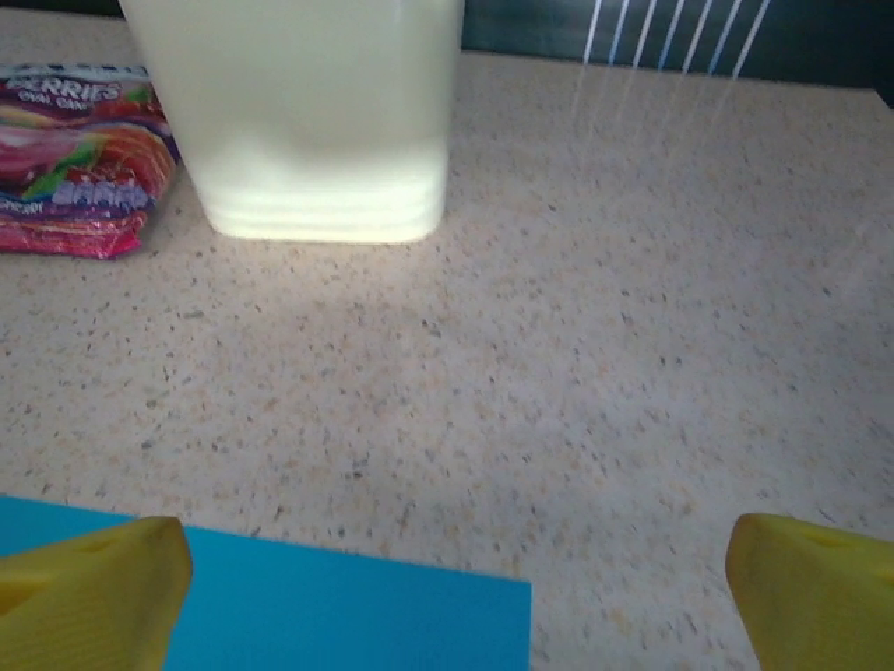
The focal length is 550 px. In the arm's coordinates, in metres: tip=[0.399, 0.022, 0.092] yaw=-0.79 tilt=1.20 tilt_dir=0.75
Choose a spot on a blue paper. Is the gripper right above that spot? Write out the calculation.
Blue paper: at (268, 604)
Where the gripper would land: (438, 656)
Offset right in the image ≈ -0.050 m
Offset up in the image ≈ 0.013 m
Image right, in the arm's axes = (cos(yaw), sin(yaw)) = (cos(-0.79), sin(-0.79)) = (0.704, -0.710)
Image up, in the arm's axes = (-sin(yaw), cos(yaw)) = (0.710, 0.704)
Move = offset right · image right + offset up · image up = -0.050 · (0.704, -0.710) + 0.013 · (0.710, 0.704) = (-0.026, 0.045) m
Goal = tip + move = (0.399, 0.022) + (-0.026, 0.045) = (0.373, 0.067) m
Distance to move = √((-0.026)² + 0.045²) = 0.052 m
Lined up (within 0.02 m)? 0.052 ≥ 0.02, so no
